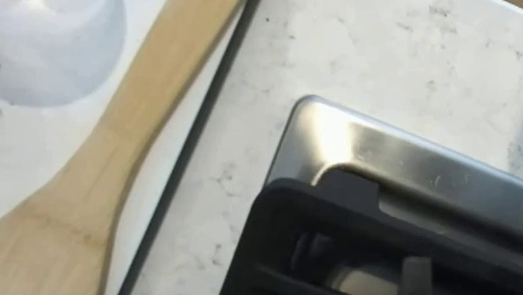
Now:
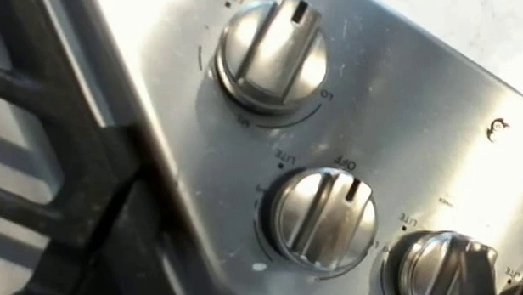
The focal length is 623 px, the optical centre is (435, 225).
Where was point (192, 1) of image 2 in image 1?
out of view
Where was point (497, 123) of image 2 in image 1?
out of view
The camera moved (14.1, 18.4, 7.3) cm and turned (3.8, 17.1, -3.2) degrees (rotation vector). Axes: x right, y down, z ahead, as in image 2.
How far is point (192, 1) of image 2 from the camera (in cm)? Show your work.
Match in image 1: out of view, so can't triangulate
Depth by eye ~ 25.3 cm
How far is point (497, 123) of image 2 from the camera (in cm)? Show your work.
Match in image 1: out of view, so can't triangulate
Depth by eye ~ 30.7 cm
